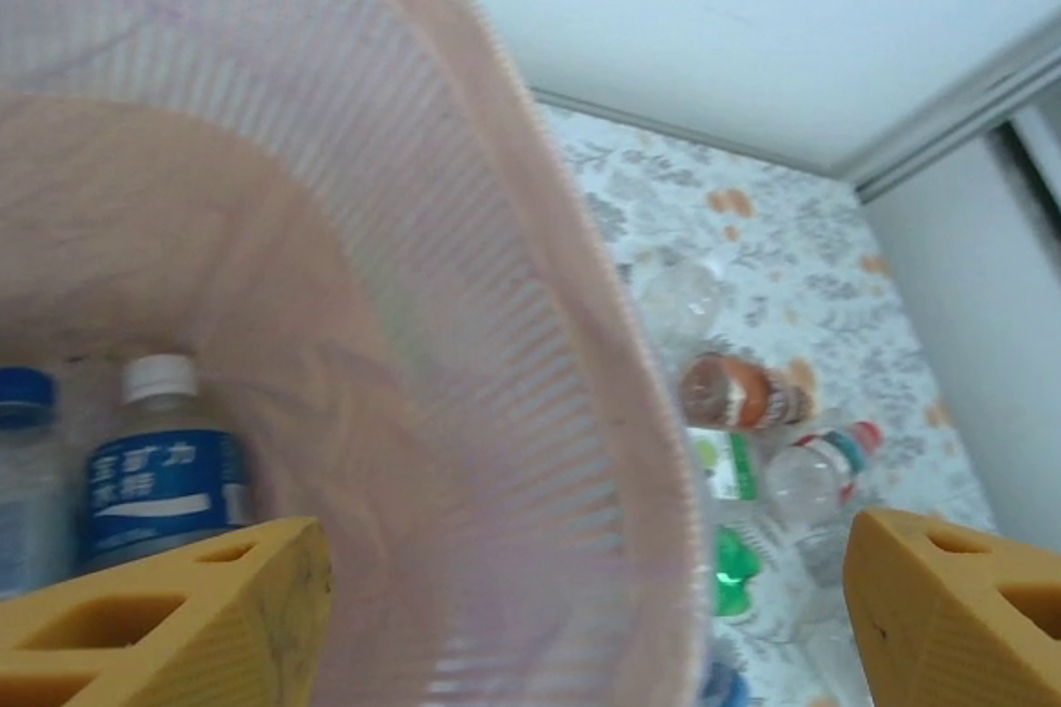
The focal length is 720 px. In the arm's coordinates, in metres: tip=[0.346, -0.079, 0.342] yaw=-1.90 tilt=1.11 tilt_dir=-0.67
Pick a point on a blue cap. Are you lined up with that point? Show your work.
Blue cap: at (33, 392)
Where the gripper would land, going straight down: (194, 680)
Offset right in the picture ≈ -0.099 m
Offset up in the picture ≈ 0.108 m
Picture right, in the arm's axes = (cos(yaw), sin(yaw)) = (cos(-1.90), sin(-1.90)) = (-0.323, -0.946)
Picture up, in the arm's axes = (-sin(yaw), cos(yaw)) = (0.946, -0.323)
Move = offset right * picture right + offset up * picture up = -0.099 * (-0.323, -0.946) + 0.108 * (0.946, -0.323) = (0.134, 0.059) m
Goal = tip + move = (0.346, -0.079) + (0.134, 0.059) = (0.480, -0.020) m
Length of the move = sqrt(0.134^2 + 0.059^2) = 0.146 m
Lined up (within 0.02 m)? 0.146 >= 0.02, so no
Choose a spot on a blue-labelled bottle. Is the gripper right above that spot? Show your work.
Blue-labelled bottle: at (167, 486)
Where the gripper would land, going straight down: (194, 680)
Offset right in the picture ≈ -0.037 m
Offset up in the picture ≈ 0.069 m
Picture right, in the arm's axes = (cos(yaw), sin(yaw)) = (cos(-1.90), sin(-1.90)) = (-0.323, -0.946)
Picture up, in the arm's axes = (-sin(yaw), cos(yaw)) = (0.946, -0.323)
Move = offset right * picture right + offset up * picture up = -0.037 * (-0.323, -0.946) + 0.069 * (0.946, -0.323) = (0.077, 0.013) m
Goal = tip + move = (0.346, -0.079) + (0.077, 0.013) = (0.423, -0.066) m
Length of the move = sqrt(0.077^2 + 0.013^2) = 0.078 m
Lined up (within 0.02 m)? 0.078 >= 0.02, so no
